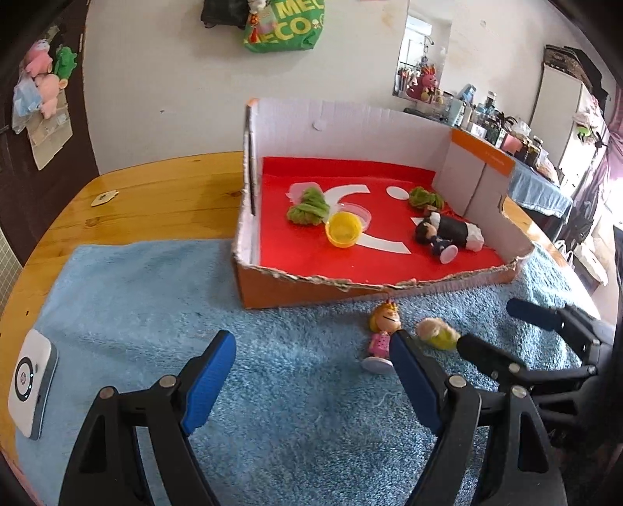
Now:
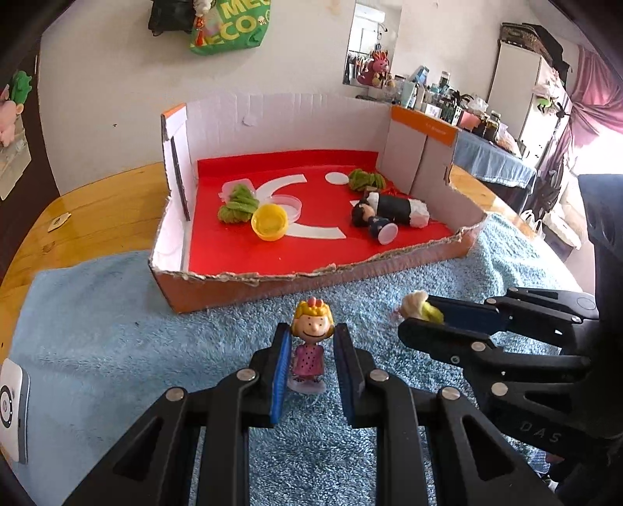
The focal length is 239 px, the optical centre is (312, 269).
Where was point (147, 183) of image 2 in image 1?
[203, 173]
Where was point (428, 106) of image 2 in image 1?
[474, 126]
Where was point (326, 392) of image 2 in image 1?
[390, 396]
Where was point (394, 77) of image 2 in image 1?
[443, 93]
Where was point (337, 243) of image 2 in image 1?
[403, 258]
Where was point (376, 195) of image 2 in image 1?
[437, 215]
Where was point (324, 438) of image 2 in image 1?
[385, 439]
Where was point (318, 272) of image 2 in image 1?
[402, 285]
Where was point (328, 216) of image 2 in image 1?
[393, 230]
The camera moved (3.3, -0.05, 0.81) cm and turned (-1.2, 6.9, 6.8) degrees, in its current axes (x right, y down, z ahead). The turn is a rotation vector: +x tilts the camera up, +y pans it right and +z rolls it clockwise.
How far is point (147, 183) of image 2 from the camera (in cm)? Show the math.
Match in image 1: (203, 173)
Lens distortion: too large to triangulate
Estimated depth ≈ 28.3 cm
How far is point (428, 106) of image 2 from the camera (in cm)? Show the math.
Match in image 1: (474, 126)
Lens distortion: too large to triangulate
Estimated depth ≈ 95.4 cm
